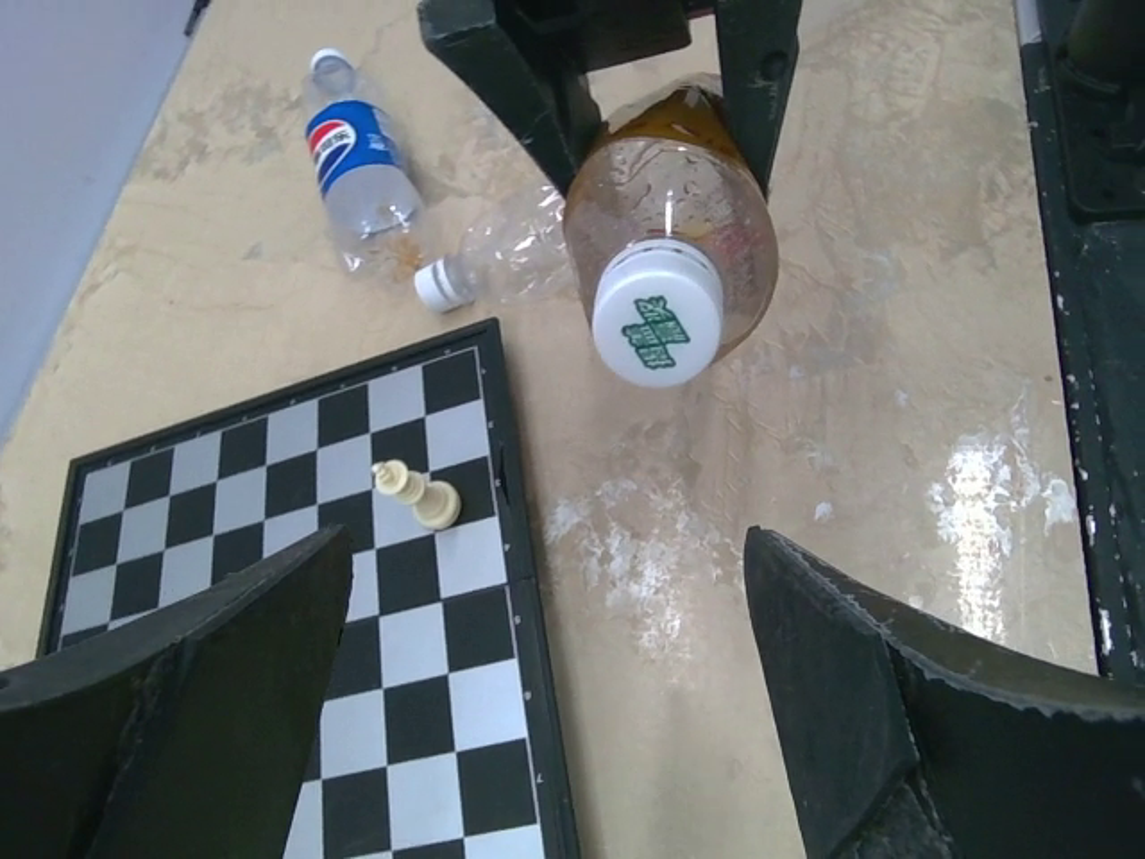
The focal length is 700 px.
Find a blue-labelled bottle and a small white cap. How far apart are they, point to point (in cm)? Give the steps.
Blue-labelled bottle: at (371, 197), depth ≈ 45.3 cm
Small white cap: at (439, 294), depth ≈ 42.8 cm
Offset across the image ≈ 8.5 cm
Depth offset = 45.3 − 42.8 = 2.5 cm
Distance = √(offset across the image² + depth offset²) = √(8.5² + 2.5²) = 8.9 cm
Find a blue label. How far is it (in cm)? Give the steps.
Location: (347, 138)
Edges: (311, 156), (381, 129)
Size in the image = √((381 − 311)² + (156 − 129)²) = 75 px
Physical size ≈ 5.2 cm
Distance from the camera = focal length × physical size / size in the image = 700 × 5.2 / 75 = 48.5 cm
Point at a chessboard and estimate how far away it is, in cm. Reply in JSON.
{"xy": [439, 756], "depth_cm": 32.2}
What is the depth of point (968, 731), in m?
0.064
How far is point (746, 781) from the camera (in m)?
0.301
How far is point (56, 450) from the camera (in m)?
0.508
